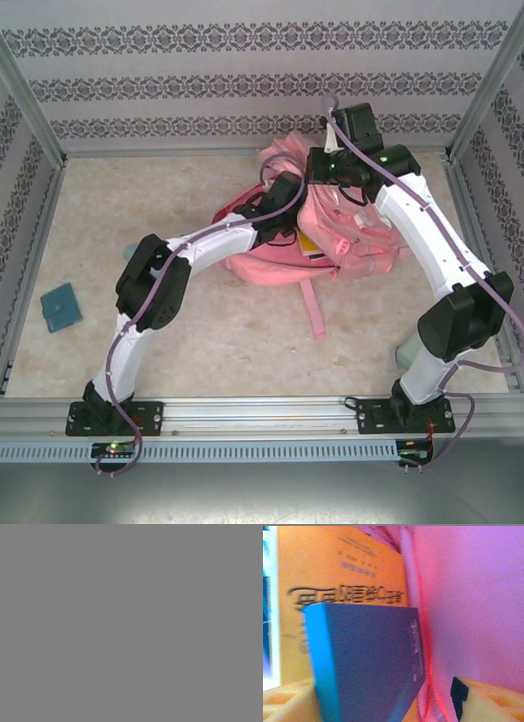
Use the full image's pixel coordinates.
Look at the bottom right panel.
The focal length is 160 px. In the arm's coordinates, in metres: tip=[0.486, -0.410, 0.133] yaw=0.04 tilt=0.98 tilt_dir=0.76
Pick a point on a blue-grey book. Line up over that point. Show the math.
Blue-grey book: at (369, 661)
Going straight down, the gripper lands at: (381, 681)
Error right in the picture ≈ -0.012 m
Error up in the picture ≈ 0.012 m
Picture right, in the arm's axes = (cos(yaw), sin(yaw)) = (cos(0.04), sin(0.04)) = (0.999, 0.040)
Picture up, in the arm's axes = (-sin(yaw), cos(yaw)) = (-0.040, 0.999)
Move = error right × picture right + error up × picture up = -0.012 × (0.999, 0.040) + 0.012 × (-0.040, 0.999) = (-0.012, 0.012) m
New position = tip + move = (0.486, -0.410) + (-0.012, 0.012) = (0.474, -0.398) m
Length of the move = √((-0.012)² + 0.012²) = 0.017 m
Lined up before the move (within 0.02 m)? 0.017 < 0.02, so yes
